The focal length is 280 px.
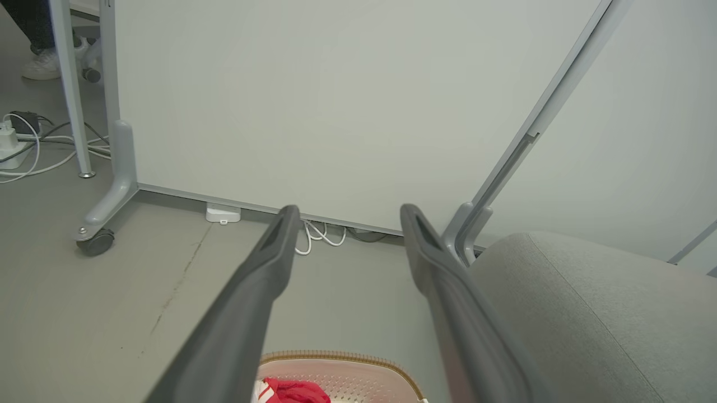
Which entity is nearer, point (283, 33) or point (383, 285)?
point (283, 33)

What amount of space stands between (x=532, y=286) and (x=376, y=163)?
0.46m

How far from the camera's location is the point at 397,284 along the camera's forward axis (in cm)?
82.2

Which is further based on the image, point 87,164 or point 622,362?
point 87,164

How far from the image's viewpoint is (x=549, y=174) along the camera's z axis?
0.84 meters

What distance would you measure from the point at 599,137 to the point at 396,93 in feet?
2.07

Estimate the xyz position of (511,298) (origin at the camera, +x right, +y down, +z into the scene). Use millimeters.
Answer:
(313, 216, 550)

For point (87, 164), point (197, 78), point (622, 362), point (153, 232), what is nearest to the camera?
point (622, 362)

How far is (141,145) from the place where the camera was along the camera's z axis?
0.66 metres

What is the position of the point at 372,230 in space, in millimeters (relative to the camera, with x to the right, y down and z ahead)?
(46, 125, 896)

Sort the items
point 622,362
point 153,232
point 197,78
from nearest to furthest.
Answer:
point 622,362 < point 197,78 < point 153,232

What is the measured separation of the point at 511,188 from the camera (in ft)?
2.85

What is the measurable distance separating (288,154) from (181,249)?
14.24 inches

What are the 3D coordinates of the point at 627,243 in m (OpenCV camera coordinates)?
(1.095, 0.208, 1.067)

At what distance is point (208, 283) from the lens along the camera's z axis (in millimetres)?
631

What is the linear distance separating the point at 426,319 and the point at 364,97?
609 mm

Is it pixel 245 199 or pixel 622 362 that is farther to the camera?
pixel 245 199

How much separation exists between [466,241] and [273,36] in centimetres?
84.4

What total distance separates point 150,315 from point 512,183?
99.7 cm

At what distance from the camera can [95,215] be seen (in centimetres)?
59.1

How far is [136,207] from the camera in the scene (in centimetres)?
74.0

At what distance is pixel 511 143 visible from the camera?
0.77m

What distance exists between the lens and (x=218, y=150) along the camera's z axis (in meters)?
0.69
